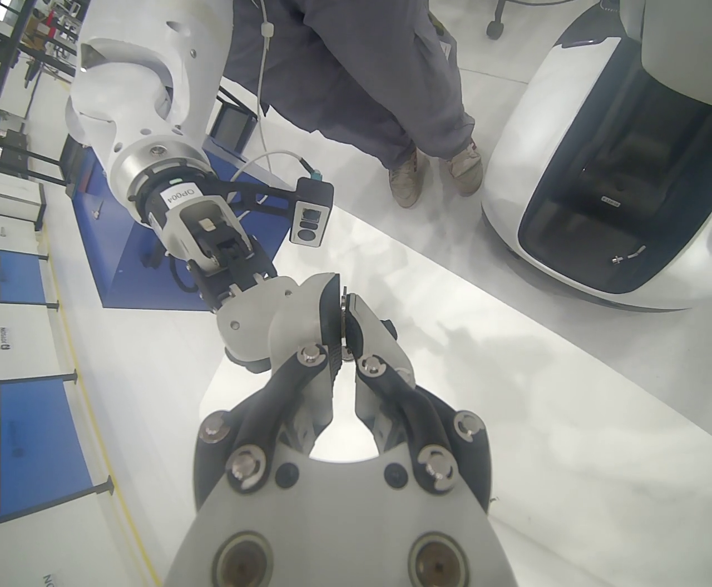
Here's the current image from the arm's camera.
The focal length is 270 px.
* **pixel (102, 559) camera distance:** 187 cm.
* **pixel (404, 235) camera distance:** 109 cm.
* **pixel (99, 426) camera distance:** 260 cm.
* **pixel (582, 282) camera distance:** 59 cm.
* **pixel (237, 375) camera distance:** 58 cm.
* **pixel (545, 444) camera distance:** 30 cm.
